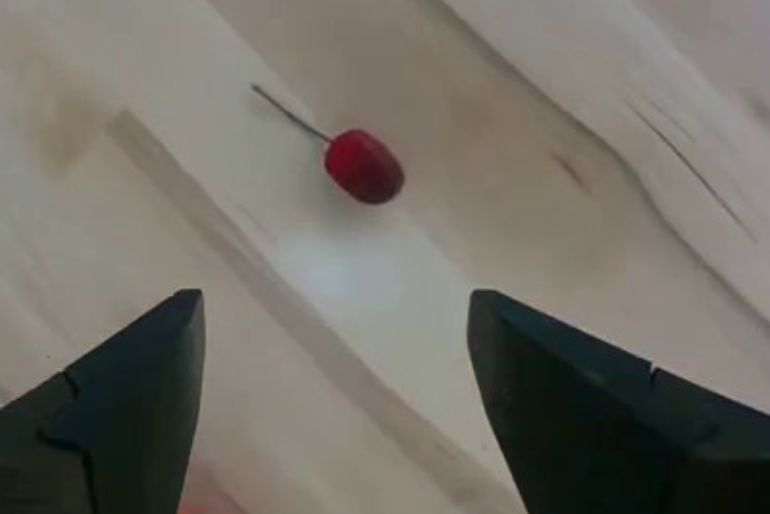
The depth of the stem located at (291, 116) is 20.0 cm.
In this image, the stem located at (291, 116) sits on the gripper's left.
